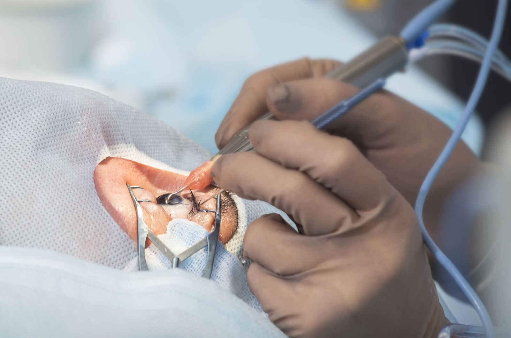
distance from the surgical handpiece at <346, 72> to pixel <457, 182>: 12.0 cm
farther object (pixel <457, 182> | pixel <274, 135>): pixel <457, 182>
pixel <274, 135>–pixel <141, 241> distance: 7.5 cm
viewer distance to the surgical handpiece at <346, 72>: 29.2 cm
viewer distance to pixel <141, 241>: 25.9 cm
